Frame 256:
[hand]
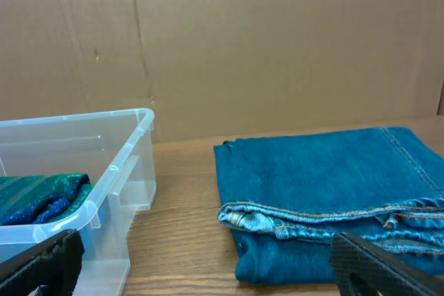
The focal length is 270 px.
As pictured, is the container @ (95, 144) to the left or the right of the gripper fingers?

left

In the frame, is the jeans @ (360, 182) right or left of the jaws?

right

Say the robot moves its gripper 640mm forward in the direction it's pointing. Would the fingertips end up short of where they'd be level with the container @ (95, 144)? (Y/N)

N

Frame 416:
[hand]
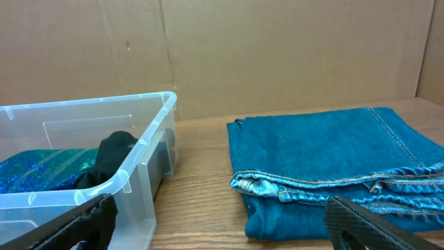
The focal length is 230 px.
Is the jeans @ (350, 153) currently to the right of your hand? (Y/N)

Y

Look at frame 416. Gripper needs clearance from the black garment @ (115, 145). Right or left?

right

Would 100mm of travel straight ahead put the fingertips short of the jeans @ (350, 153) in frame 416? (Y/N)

Y

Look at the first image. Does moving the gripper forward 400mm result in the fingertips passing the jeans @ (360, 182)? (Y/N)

Y

